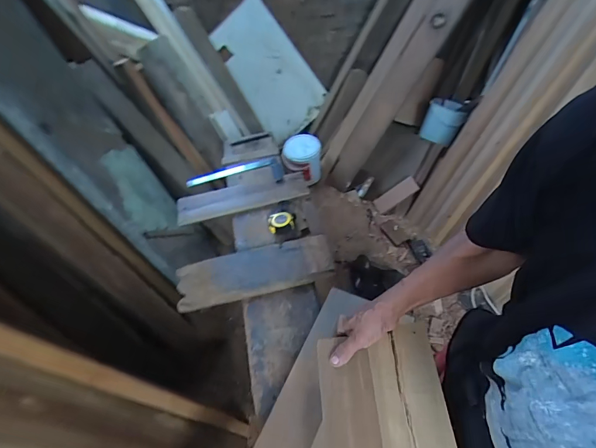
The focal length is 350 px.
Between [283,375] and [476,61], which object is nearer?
[283,375]

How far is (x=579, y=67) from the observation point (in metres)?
1.148

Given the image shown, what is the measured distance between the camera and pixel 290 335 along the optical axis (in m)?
0.786

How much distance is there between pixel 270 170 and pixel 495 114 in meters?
0.962

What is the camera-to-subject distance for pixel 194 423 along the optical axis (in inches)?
34.62

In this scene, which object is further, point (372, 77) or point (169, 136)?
point (372, 77)

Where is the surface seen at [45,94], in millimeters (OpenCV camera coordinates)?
(-571, -292, 793)

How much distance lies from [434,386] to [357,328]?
0.489 ft

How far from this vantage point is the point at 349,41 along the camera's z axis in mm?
2112

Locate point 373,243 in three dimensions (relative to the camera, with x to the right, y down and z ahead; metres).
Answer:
(0.362, 0.092, 1.690)

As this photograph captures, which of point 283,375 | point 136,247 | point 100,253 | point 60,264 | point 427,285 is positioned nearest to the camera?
point 427,285

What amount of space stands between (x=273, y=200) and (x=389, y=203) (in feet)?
3.066

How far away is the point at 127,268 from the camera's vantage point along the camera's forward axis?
1.040 metres

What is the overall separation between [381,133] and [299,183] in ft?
3.952

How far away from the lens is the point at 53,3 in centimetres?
109.7

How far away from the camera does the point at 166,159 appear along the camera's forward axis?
125.2cm

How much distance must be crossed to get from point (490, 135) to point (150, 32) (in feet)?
4.579

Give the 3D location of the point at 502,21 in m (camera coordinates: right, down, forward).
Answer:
(1.151, -1.135, 1.975)

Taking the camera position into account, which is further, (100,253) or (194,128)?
(194,128)

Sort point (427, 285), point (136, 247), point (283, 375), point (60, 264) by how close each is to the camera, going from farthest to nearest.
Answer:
1. point (136, 247)
2. point (60, 264)
3. point (283, 375)
4. point (427, 285)

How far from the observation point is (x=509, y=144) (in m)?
1.324

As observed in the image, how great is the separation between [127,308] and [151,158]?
0.507 m

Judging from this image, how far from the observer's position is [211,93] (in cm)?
149.3
